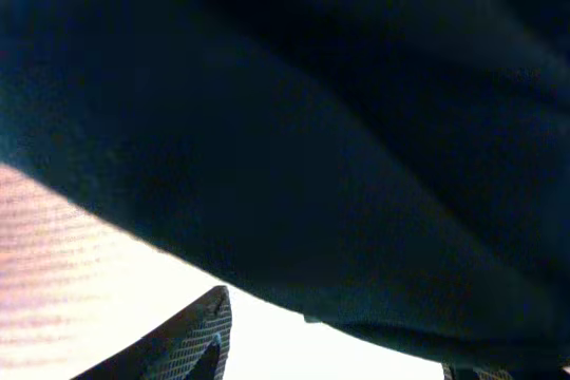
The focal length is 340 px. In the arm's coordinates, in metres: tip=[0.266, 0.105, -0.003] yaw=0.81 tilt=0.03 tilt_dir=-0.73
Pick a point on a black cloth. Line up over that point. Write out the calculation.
Black cloth: pixel (353, 148)
Where the gripper would land: (333, 314)
Gap right in the picture ≈ 0.005 m
Gap up in the picture ≈ 0.046 m
Picture right, in the arm's axes = (cos(yaw), sin(yaw)) = (cos(0.81), sin(0.81)) = (0.689, 0.724)
Picture up, in the arm's axes = (-sin(yaw), cos(yaw)) = (-0.724, 0.689)
Move = gap right * picture right + gap up * picture up = 0.005 * (0.689, 0.724) + 0.046 * (-0.724, 0.689) = (-0.030, 0.035) m
Goal = tip + move = (0.266, 0.105) + (-0.030, 0.035) = (0.236, 0.140) m
Distance to move = sqrt((-0.030)^2 + 0.035^2) = 0.046 m
Lined up already (within 0.02 m)? 0.046 >= 0.02, so no
